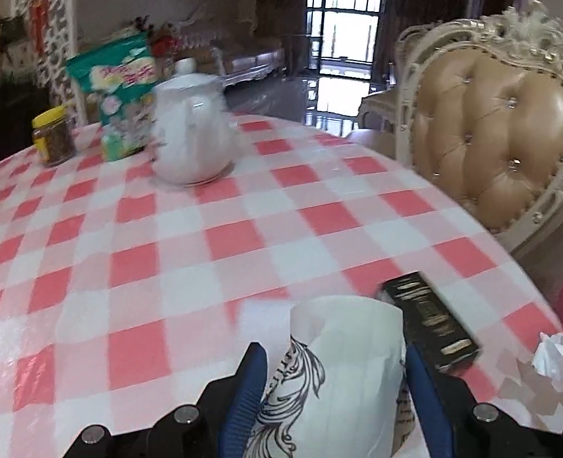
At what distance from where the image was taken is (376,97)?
2.17 metres

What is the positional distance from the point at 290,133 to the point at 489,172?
390 millimetres

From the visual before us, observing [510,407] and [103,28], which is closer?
[510,407]

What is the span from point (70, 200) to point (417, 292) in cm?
49.9

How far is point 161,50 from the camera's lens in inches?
121.67

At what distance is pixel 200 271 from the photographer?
0.32 meters

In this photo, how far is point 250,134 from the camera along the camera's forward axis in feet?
2.01

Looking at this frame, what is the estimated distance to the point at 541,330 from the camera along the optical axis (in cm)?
23.1

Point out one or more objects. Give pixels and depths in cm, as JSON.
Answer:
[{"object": "white ceramic teapot", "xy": [190, 140], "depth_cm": 39.3}, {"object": "checked tablecloth", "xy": [166, 258], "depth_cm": 33.3}, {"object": "tufted leather chair", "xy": [500, 128], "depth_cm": 50.3}, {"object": "white paper cup", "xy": [343, 398], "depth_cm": 9.3}]

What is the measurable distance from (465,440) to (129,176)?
541 mm

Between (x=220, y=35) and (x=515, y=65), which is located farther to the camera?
(x=220, y=35)

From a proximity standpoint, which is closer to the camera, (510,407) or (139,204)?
(510,407)

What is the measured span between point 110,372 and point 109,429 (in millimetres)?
49

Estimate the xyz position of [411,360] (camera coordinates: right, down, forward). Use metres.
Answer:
(0.044, 0.045, 0.101)

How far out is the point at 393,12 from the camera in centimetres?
383.5

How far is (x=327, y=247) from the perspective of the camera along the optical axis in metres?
0.34

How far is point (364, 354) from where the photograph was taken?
0.10 m

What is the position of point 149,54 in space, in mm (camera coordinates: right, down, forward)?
(-266, -339, 547)
